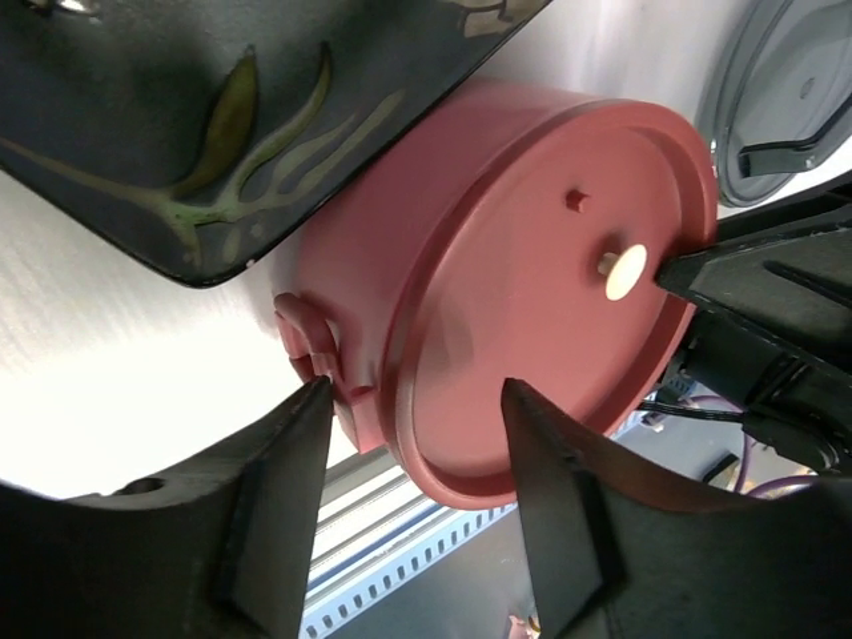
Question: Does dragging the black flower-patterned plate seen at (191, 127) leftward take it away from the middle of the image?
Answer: Yes.

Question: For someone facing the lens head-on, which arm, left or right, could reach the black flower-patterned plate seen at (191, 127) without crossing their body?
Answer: Right.

